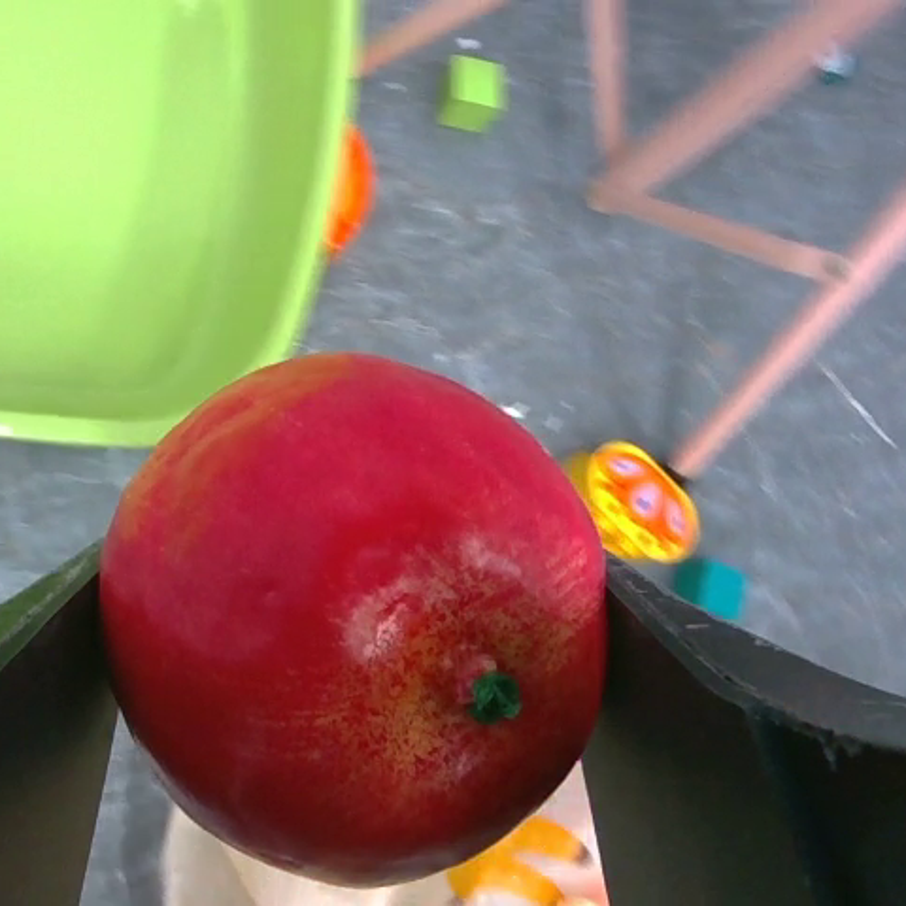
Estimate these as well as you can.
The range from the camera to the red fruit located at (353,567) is 95 mm.
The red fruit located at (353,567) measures 67 mm across.
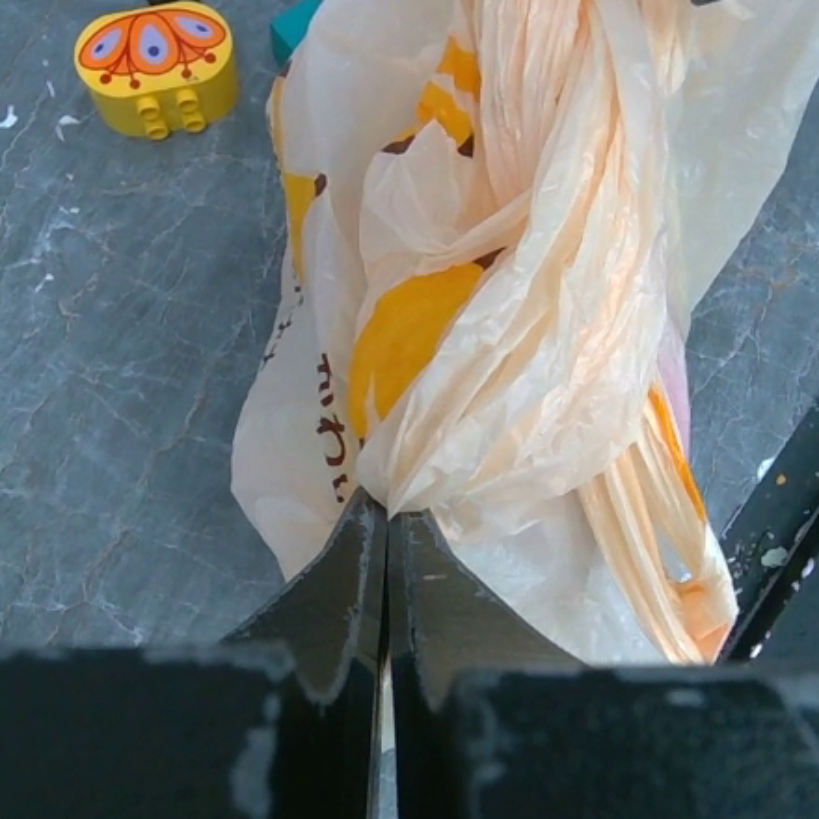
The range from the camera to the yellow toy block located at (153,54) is 323 mm.
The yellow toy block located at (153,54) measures 59 mm across.
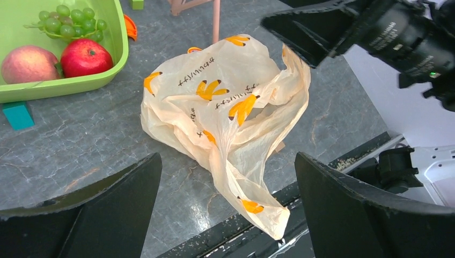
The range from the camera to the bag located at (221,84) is 422 mm.
